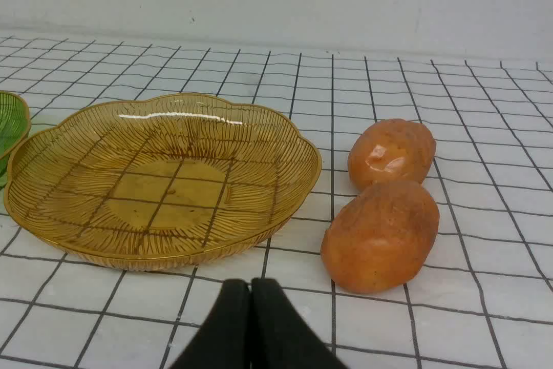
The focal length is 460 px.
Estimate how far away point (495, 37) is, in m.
0.693
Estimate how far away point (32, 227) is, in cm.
33.3
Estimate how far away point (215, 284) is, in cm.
32.5
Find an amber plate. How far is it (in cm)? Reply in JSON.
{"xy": [51, 154], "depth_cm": 43.3}
